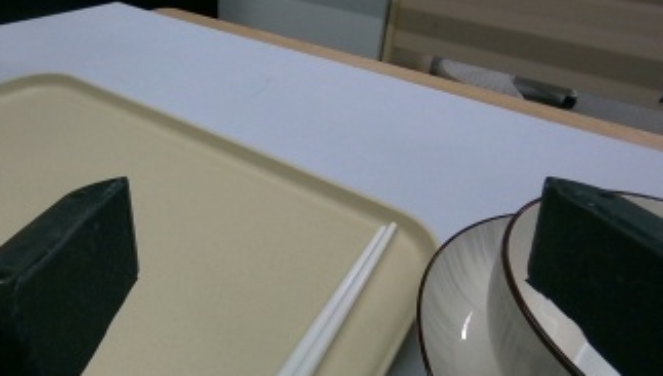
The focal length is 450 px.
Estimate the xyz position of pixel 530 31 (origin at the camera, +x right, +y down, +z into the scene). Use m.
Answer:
(0.559, -0.442, 1.289)

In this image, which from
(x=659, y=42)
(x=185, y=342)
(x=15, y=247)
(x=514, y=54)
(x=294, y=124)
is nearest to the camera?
(x=15, y=247)

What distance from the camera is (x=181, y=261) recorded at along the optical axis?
0.223 m

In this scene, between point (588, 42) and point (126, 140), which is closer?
point (126, 140)

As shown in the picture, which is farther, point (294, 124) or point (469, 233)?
point (294, 124)

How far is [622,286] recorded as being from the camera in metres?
0.079

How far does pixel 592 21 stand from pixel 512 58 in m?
0.214

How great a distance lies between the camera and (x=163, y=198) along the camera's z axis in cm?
26.4

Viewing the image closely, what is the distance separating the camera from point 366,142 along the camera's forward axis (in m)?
0.352

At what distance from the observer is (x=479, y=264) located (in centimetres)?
21.6

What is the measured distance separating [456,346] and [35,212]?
23.0 cm

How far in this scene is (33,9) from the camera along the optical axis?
0.919 meters

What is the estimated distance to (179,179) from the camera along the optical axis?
281mm

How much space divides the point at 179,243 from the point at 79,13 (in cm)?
51.3

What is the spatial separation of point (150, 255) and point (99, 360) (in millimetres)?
61

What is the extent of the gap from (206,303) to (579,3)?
132.9 centimetres

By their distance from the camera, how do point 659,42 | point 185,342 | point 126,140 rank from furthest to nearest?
point 659,42, point 126,140, point 185,342

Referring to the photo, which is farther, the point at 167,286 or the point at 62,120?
the point at 62,120

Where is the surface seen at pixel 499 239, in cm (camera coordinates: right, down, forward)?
(8.2, 2.5, 22.9)

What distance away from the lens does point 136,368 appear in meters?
0.173

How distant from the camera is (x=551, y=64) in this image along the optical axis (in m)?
1.305

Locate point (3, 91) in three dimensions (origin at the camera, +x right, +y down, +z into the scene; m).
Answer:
(-0.279, -0.082, 0.351)

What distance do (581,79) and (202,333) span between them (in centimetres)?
137.3
